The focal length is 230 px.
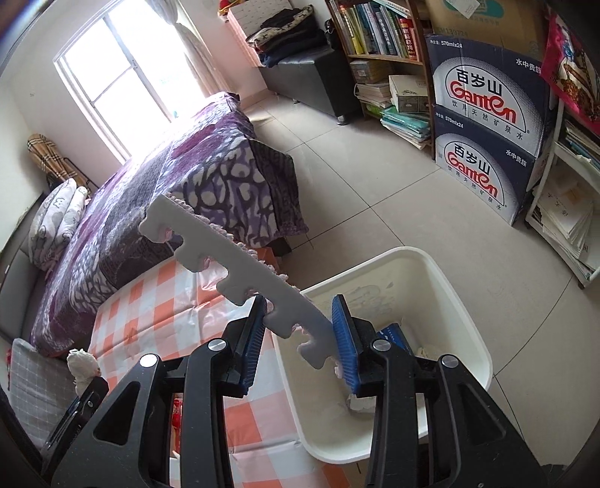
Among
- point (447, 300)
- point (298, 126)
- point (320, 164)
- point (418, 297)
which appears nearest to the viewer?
point (447, 300)

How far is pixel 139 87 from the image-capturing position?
1.516 metres

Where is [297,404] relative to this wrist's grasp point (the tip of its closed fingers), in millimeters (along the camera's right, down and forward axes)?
(-4, 142, 86)

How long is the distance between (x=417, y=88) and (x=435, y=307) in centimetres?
73.5

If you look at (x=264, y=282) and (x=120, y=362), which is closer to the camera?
(x=264, y=282)

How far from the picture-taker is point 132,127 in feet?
5.838

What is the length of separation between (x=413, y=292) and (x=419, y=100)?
0.656 m

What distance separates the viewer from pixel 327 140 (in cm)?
101.6

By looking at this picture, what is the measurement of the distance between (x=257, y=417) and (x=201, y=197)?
1.390ft

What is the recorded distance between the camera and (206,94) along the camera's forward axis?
1737mm

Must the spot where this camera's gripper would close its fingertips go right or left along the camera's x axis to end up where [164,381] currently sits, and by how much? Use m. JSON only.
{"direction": "left", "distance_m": 0.047}

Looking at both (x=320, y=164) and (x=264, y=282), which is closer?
(x=264, y=282)

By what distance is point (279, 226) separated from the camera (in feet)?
1.718

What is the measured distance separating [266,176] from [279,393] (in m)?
0.421

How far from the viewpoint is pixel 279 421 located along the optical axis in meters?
0.207

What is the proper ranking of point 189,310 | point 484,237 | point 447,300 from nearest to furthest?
1. point 447,300
2. point 189,310
3. point 484,237

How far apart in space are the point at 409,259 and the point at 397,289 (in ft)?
0.283

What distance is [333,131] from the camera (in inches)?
41.36

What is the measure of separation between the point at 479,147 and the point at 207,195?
70.2cm

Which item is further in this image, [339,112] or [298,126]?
[298,126]

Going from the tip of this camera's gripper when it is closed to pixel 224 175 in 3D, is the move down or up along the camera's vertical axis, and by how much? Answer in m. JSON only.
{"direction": "up", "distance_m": 0.181}

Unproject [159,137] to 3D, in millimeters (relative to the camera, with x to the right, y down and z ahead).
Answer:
(-917, -702, 1189)

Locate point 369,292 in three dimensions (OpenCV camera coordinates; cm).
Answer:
(10.3, 7.1, 33.0)

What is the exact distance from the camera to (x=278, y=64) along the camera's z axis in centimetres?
118.6

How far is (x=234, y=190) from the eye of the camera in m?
0.449

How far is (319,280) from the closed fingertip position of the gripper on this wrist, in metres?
0.487

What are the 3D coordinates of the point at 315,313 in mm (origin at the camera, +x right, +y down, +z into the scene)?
(7, 30, 99)
